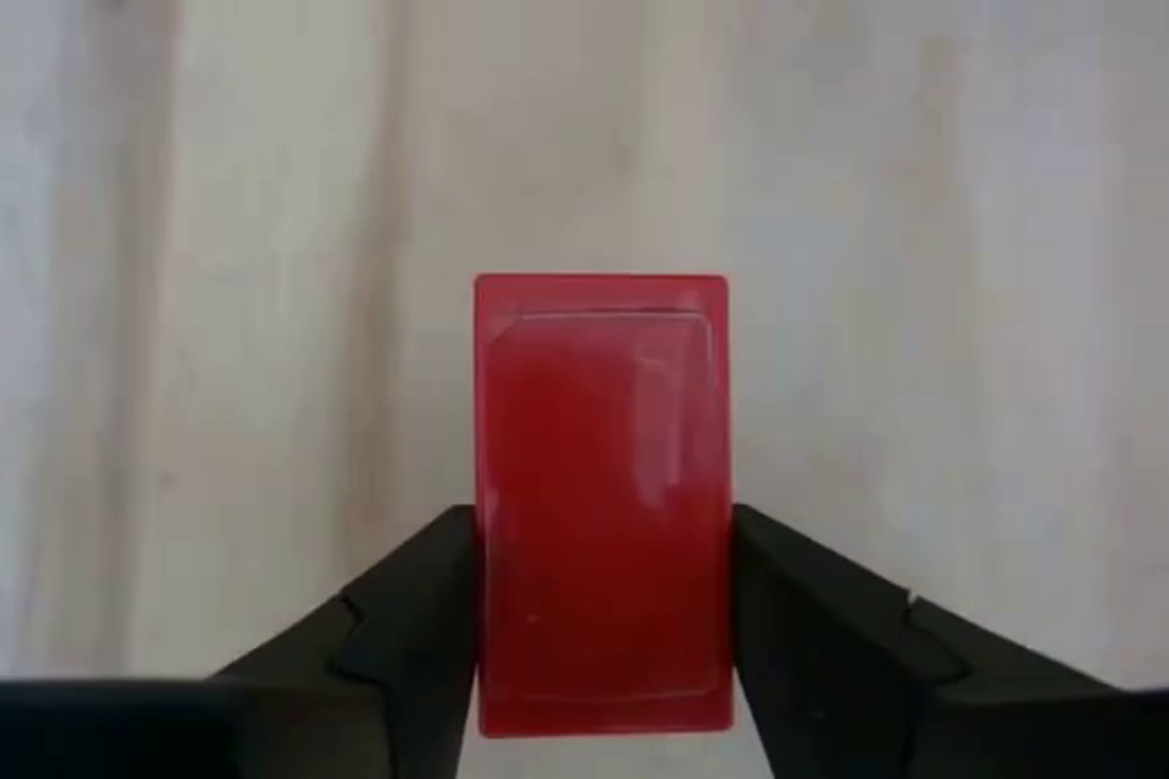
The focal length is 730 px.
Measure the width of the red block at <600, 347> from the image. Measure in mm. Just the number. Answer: 33
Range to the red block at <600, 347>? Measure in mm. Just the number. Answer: 95
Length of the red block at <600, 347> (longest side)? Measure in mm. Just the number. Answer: 59
